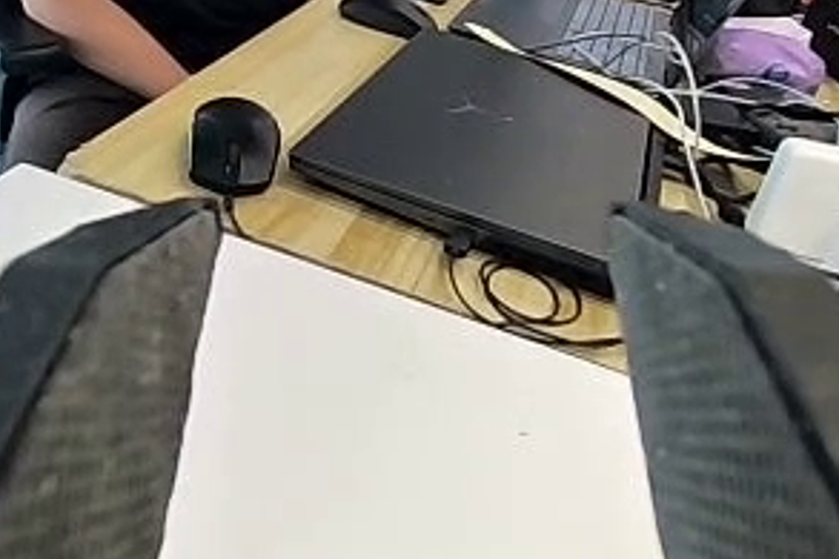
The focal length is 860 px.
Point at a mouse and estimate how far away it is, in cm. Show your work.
Position in the image: (233, 147)
Edges: (190, 147), (279, 147)
Apparent size = 279 - 190 = 89 px
True size ≈ 5.7 cm
Depth = focal length · true size / apparent size = 860 · 5.7 / 89 = 55.1 cm
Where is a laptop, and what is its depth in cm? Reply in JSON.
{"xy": [493, 153], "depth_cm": 66.1}
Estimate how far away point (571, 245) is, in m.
0.562
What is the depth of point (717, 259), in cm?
7.7
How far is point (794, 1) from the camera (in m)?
1.090
